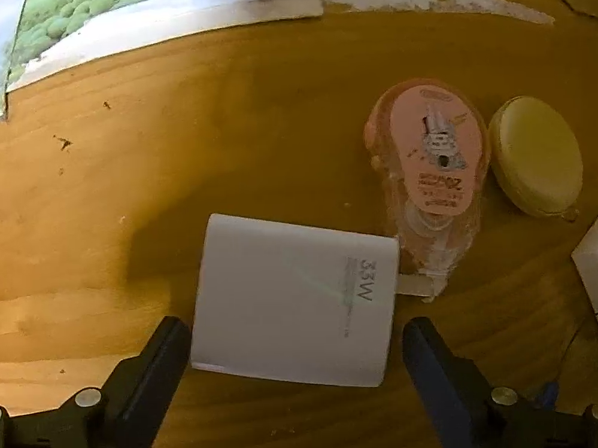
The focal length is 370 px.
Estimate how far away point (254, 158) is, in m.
0.130
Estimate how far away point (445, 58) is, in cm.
14.5
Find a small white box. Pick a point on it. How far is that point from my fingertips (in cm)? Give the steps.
Where the fingertips would meet: pixel (291, 323), depth ≈ 13.1 cm
Small white box: pixel (293, 303), depth ≈ 9.7 cm
Forward = object depth − fingertip depth = 9.7 − 13.1 = -3.4 cm
Right of the fingertips ≈ 0.0 cm
Down from the fingertips ≈ -1.4 cm
Distance = √(forward² + right² + down²) = √((-3.4)² + 0.0² + (-1.4)²) = 3.7 cm
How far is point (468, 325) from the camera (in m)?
0.127
